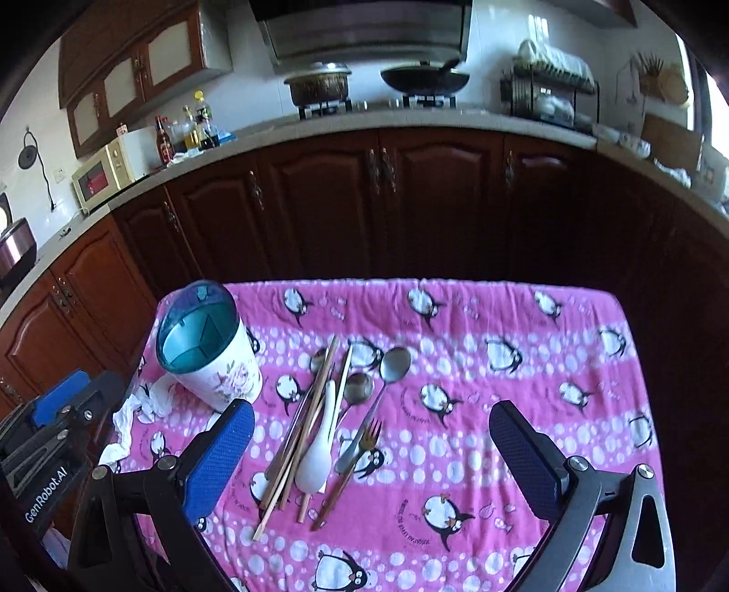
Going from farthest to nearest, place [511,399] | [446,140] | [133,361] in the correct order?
1. [133,361]
2. [446,140]
3. [511,399]

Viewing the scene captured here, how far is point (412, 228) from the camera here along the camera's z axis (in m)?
0.931

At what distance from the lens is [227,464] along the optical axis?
0.266 ft

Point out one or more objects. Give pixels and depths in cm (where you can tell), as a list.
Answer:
- crumpled white tissue [126, 422]
- small table [524, 319]: 35.9 cm
- white flowered utensil holder [210, 351]
- fork [365, 446]: 29.6 cm
- white ceramic spoon [319, 446]: 28.6 cm

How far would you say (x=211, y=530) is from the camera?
0.219m

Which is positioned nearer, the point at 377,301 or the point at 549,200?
the point at 377,301

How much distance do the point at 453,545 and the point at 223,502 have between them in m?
0.256

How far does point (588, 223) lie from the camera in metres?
0.768

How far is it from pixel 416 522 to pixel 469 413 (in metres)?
0.142

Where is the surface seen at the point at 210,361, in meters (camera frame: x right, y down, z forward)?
(-0.167, 0.040, 0.264)

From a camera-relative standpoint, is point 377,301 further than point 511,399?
Yes

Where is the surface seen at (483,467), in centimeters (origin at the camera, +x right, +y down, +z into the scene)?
(12.5, 15.5, 25.5)

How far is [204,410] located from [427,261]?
35.31 inches

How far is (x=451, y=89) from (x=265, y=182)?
2.446 ft

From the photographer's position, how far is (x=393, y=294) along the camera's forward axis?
400 mm

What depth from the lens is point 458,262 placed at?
1019 millimetres

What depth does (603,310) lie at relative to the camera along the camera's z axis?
334 mm

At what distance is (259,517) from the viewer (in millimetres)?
237
